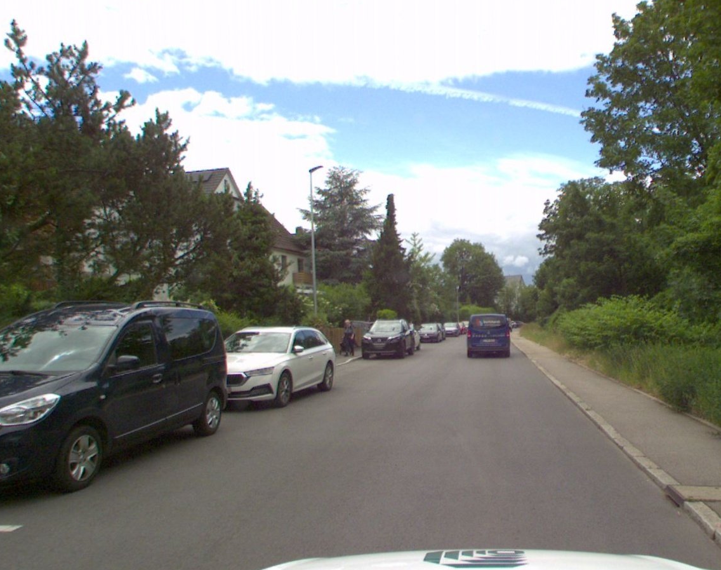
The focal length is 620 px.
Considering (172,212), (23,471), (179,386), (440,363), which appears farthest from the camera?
(440,363)

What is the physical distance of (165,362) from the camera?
7850 millimetres

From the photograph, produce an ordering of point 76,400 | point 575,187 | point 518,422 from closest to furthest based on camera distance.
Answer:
point 76,400 < point 518,422 < point 575,187

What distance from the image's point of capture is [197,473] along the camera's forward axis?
6.72 meters

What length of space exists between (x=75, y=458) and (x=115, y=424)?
0.69 metres

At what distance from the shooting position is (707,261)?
15.4 meters

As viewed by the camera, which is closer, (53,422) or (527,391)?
(53,422)

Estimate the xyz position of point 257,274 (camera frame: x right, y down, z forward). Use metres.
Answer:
(-4.07, -0.37, 27.28)

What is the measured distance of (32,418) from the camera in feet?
19.4

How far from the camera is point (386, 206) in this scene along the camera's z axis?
70423 millimetres

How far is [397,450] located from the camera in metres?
7.43

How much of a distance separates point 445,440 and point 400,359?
734 inches

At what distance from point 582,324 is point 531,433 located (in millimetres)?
13769

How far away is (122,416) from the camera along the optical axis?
6901 mm

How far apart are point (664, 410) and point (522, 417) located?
7.33 feet

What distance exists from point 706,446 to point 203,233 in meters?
12.8

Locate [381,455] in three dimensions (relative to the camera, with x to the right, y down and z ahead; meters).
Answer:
(0.29, 1.98, 7.17)

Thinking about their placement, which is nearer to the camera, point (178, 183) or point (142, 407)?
point (142, 407)

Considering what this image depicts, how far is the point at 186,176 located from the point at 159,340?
27.4 ft

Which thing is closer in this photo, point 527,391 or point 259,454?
point 259,454

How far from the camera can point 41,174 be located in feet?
33.5

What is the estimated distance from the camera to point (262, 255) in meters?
27.4

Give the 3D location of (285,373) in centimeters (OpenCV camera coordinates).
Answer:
(-130, 164, 1177)
